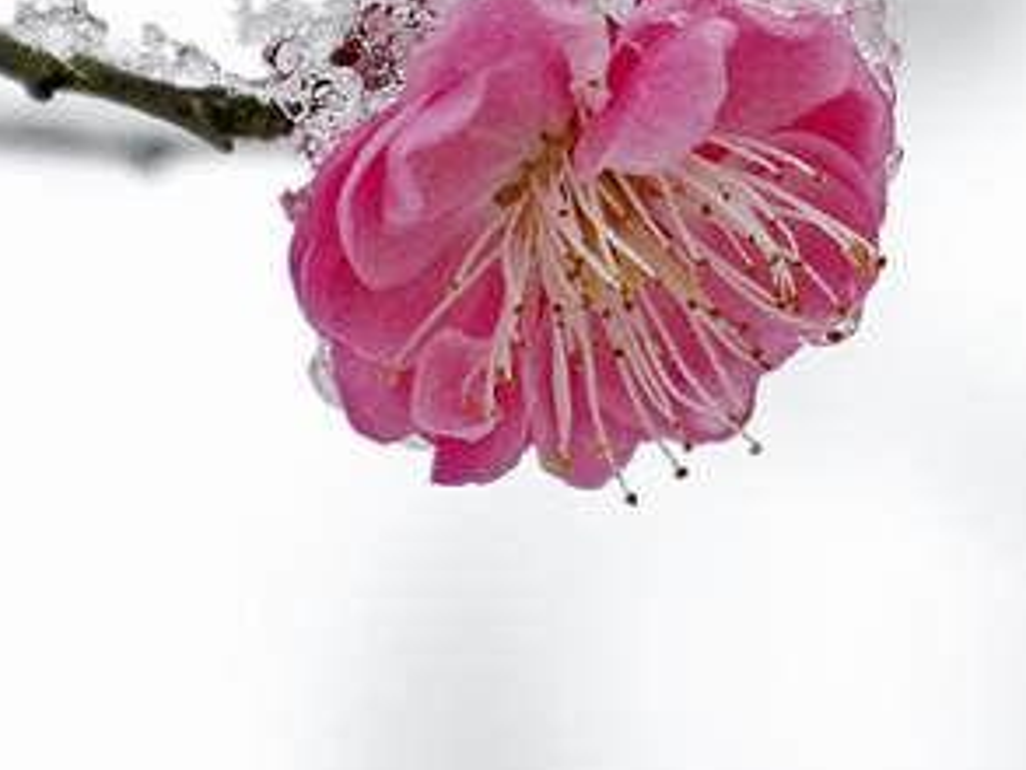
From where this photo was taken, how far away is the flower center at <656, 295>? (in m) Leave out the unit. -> 0.158
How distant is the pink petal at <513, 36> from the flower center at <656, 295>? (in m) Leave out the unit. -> 0.023
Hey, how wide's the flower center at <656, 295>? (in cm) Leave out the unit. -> 2.0
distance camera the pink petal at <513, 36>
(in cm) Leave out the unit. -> 14.0
